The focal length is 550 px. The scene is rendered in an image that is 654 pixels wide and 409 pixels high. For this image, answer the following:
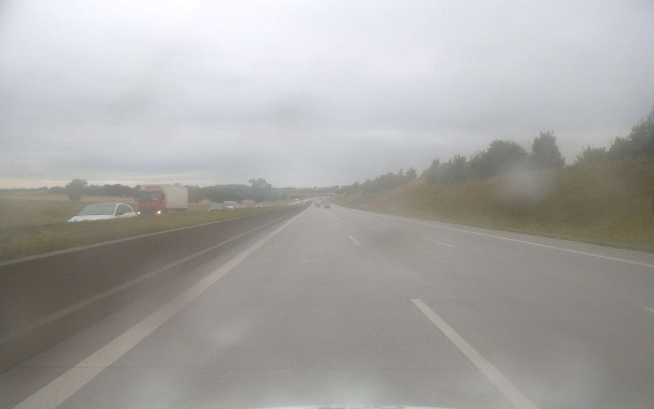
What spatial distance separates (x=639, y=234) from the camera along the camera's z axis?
1041 inches

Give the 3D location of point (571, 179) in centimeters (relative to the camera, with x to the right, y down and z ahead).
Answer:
(2005, -170, 4615)

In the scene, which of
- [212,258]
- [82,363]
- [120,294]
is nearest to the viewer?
[82,363]

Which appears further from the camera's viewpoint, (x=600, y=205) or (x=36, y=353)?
(x=600, y=205)

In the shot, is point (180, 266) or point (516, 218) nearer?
point (180, 266)

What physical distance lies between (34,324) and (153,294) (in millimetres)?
3464

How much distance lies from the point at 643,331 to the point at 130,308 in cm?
676

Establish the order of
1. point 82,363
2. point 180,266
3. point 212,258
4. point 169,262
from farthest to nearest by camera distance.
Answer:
point 212,258, point 180,266, point 169,262, point 82,363

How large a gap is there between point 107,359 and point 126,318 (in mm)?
1971

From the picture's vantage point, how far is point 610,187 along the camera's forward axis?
1440 inches

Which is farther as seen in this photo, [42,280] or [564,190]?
[564,190]

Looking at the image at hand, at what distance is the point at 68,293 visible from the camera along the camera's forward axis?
627 centimetres

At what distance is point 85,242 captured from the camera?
330 inches

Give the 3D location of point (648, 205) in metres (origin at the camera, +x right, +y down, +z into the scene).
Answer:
(17.08, 0.22, 29.69)

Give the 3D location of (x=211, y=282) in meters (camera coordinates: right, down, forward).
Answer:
(-2.30, 1.47, 10.42)

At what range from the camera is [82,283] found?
262 inches

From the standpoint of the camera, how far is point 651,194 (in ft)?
102

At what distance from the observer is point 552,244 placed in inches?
849

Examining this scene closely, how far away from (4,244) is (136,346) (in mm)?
3857

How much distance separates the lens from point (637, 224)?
2796 cm

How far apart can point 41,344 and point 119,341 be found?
77 centimetres

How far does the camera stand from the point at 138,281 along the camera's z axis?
8563 mm

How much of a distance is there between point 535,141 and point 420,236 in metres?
55.2
